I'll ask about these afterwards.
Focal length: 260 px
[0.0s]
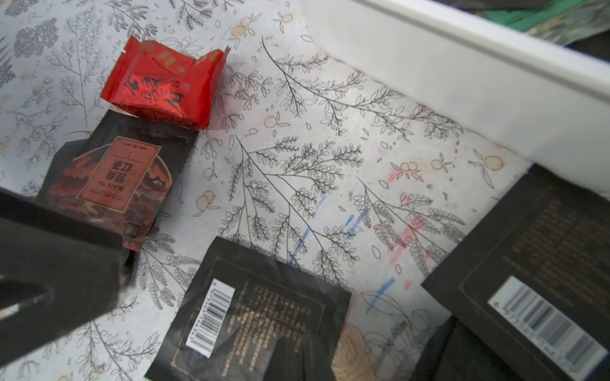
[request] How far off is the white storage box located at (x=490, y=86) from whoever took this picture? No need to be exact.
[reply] 0.11m
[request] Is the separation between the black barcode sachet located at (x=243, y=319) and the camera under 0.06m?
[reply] no
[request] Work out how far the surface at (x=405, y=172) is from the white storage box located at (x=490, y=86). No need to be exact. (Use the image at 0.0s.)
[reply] 0.05m
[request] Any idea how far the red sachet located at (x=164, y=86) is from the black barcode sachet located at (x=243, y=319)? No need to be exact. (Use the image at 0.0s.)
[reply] 0.15m
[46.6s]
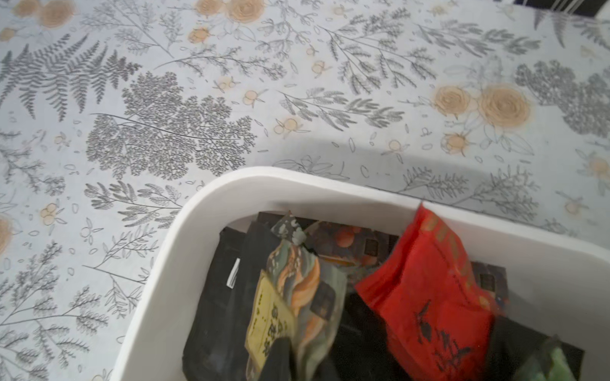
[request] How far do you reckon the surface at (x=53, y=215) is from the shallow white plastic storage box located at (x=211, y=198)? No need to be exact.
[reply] 0.17m
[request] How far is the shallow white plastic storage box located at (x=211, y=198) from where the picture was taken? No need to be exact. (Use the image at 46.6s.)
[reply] 0.14m
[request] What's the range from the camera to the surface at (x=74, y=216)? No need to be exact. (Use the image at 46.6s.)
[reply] 0.21m
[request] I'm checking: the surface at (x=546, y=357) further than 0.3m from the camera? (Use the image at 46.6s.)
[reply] no
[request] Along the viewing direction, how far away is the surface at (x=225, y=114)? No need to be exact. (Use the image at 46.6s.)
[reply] 0.23m
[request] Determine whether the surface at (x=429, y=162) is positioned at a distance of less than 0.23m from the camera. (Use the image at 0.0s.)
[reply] yes
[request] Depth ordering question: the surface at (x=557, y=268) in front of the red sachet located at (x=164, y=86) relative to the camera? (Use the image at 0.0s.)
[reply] yes
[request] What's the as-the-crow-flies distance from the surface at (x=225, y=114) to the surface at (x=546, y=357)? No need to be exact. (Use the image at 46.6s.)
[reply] 0.25m
